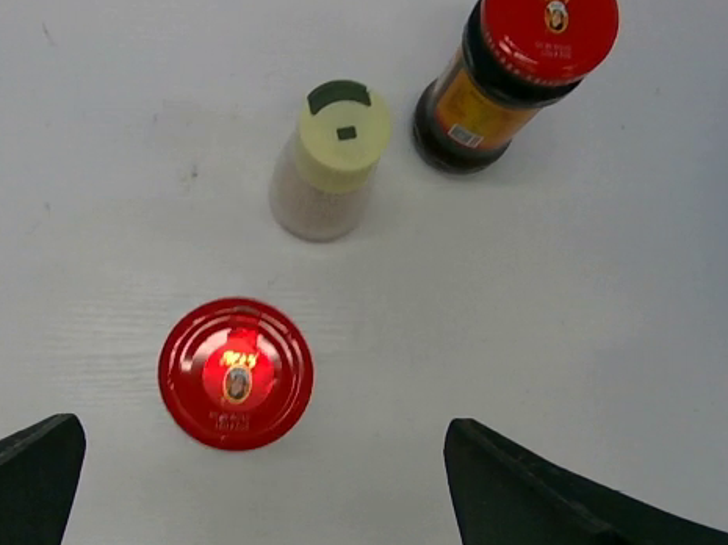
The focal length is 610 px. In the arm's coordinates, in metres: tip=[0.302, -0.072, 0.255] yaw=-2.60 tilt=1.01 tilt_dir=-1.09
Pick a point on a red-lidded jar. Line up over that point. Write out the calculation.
Red-lidded jar: pixel (540, 28)
Spot straight below the gripper: (245, 431)
Gap right in the image ≈ 0.137 m
Gap up in the image ≈ 0.192 m
Image right, in the arm's axes = (cos(yaw), sin(yaw)) = (cos(-2.60), sin(-2.60)) = (-0.857, -0.516)
Image up, in the arm's axes = (-sin(yaw), cos(yaw)) = (0.516, -0.857)
Move = gap right × image right + gap up × image up = 0.137 × (-0.857, -0.516) + 0.192 × (0.516, -0.857) = (-0.018, -0.235) m
Target = tip + move = (0.302, -0.072) + (-0.018, -0.235) = (0.284, -0.307) m
Distance to move = √((-0.018)² + (-0.235)²) = 0.236 m
Lined up to begin with (within 0.02 m)? 0.236 ≥ 0.02, so no
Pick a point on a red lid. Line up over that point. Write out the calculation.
Red lid: pixel (235, 371)
Spot straight below the gripper: (245, 431)
Gap right in the image ≈ -0.005 m
Gap up in the image ≈ 0.025 m
Image right, in the arm's axes = (cos(yaw), sin(yaw)) = (cos(-2.60), sin(-2.60)) = (-0.857, -0.516)
Image up, in the arm's axes = (-sin(yaw), cos(yaw)) = (0.516, -0.857)
Move = gap right × image right + gap up × image up = -0.005 × (-0.857, -0.516) + 0.025 × (0.516, -0.857) = (0.017, -0.019) m
Target = tip + move = (0.302, -0.072) + (0.017, -0.019) = (0.319, -0.091) m
Distance to move = √(0.017² + (-0.019)²) = 0.025 m
Lined up to begin with (within 0.02 m)? 0.025 ≥ 0.02, so no
